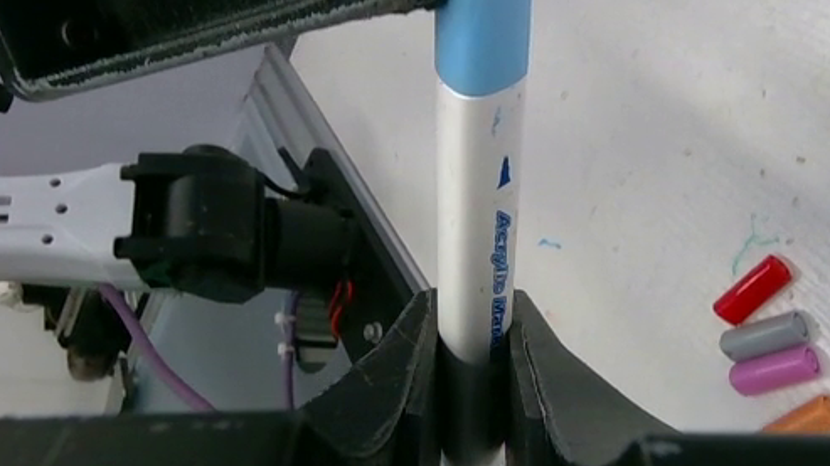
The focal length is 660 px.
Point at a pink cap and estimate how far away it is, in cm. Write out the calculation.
Position in the image: (787, 367)
Opposite edges: (732, 383), (818, 359)
Span in the image = √((818 - 732)² + (383 - 359)²) = 89 px
True span ≈ 3.2 cm
Depth = focal length × true span / span in the image = 660 × 3.2 / 89 = 23.7 cm
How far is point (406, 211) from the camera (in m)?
0.452
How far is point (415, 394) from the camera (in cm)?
8.5
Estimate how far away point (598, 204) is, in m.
0.327
